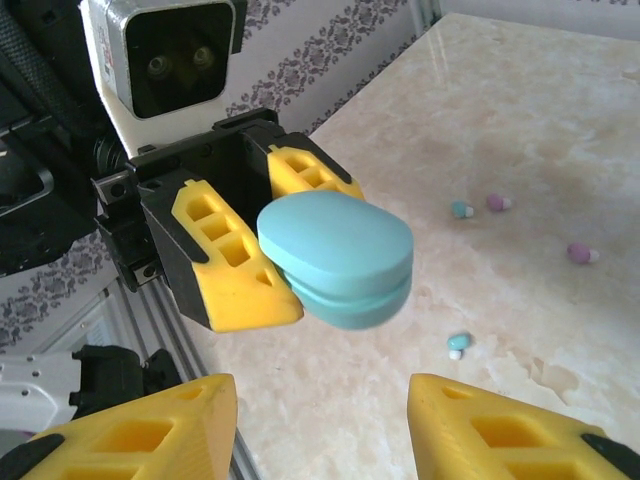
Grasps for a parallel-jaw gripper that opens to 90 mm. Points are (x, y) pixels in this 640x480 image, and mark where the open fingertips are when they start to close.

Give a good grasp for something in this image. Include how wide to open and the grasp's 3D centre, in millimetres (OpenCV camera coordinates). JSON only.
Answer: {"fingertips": [[574, 270], [588, 241]], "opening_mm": 37, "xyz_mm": [263, 12, 393]}

